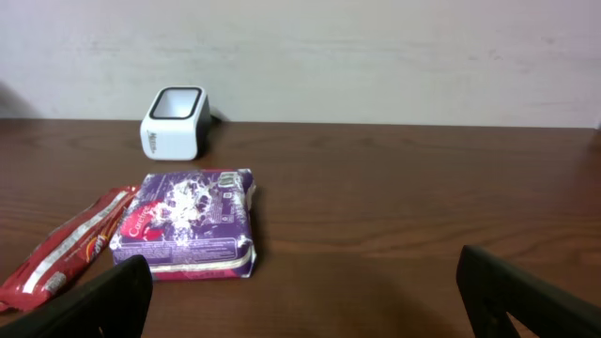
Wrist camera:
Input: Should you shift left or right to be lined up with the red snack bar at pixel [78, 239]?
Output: left
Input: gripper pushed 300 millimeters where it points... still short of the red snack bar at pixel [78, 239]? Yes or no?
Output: no
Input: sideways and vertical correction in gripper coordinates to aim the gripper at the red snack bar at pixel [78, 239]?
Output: 221 millimeters to the left / 120 millimeters down
